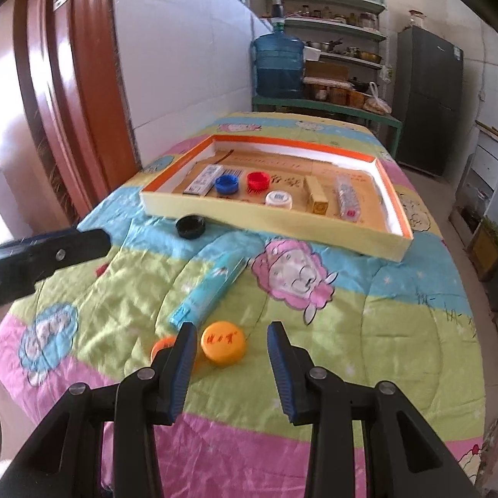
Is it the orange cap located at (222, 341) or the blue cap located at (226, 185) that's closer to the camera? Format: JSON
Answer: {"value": "orange cap"}
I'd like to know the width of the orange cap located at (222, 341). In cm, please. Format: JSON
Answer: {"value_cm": 2.8}
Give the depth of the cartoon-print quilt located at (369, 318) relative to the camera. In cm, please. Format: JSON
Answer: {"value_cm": 16.2}
